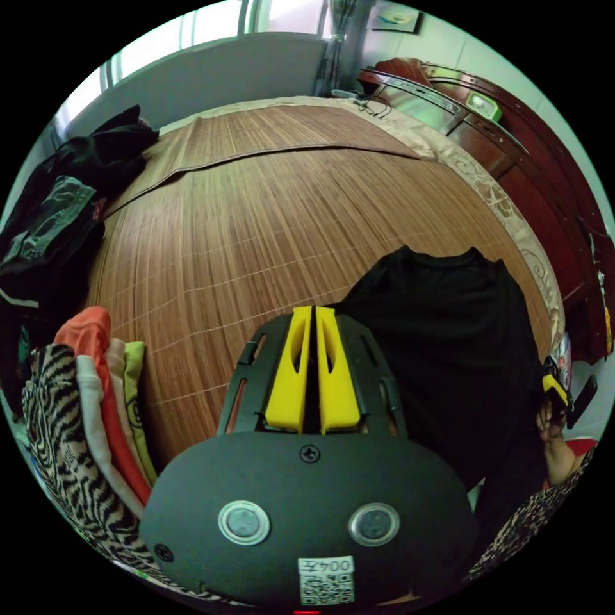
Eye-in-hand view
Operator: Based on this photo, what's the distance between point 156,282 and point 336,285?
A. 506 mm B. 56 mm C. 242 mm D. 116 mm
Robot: C. 242 mm
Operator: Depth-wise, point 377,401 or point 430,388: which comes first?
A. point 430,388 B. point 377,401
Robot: B. point 377,401
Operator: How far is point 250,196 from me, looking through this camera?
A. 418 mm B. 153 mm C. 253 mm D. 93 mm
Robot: C. 253 mm
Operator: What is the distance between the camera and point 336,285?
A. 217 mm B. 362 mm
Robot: A. 217 mm
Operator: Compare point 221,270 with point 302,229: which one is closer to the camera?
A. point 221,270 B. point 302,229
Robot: A. point 221,270
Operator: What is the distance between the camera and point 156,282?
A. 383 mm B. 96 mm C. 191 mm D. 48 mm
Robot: C. 191 mm
